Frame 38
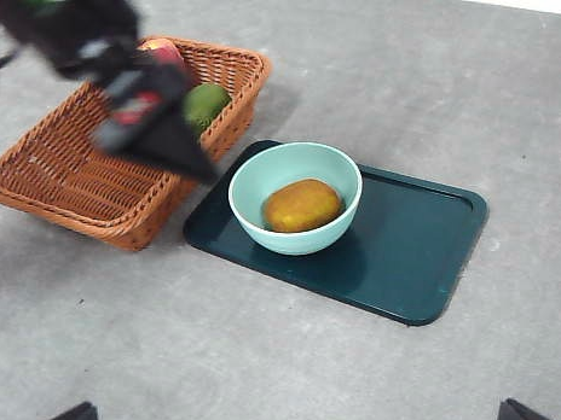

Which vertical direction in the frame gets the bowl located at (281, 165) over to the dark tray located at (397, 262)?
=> Down.
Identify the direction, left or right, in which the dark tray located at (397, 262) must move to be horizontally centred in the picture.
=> Left.
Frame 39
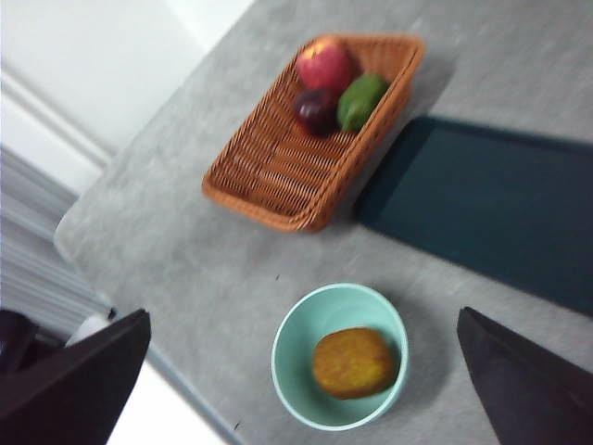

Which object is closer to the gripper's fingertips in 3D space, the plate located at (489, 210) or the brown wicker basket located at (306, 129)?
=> The plate.
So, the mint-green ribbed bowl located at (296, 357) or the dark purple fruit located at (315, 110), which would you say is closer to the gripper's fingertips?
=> The mint-green ribbed bowl.
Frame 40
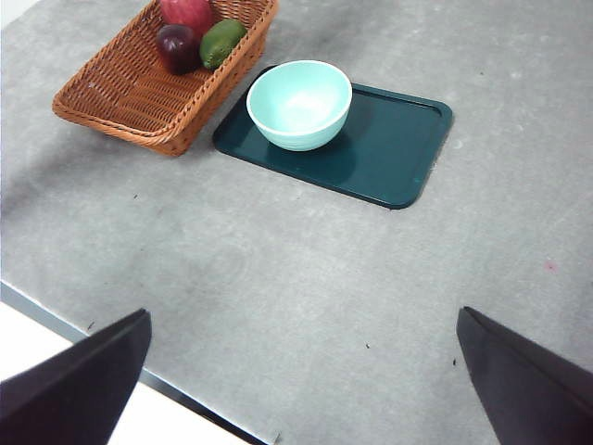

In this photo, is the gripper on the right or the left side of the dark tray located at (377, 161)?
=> Left.
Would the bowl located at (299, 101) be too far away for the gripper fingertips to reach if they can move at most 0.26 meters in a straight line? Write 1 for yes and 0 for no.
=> 1
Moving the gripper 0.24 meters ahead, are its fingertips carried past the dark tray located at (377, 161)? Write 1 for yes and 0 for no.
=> 0
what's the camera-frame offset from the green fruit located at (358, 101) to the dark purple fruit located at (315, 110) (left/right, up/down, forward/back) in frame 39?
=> 0.050 meters left, 0.004 meters down and 0.023 meters forward.
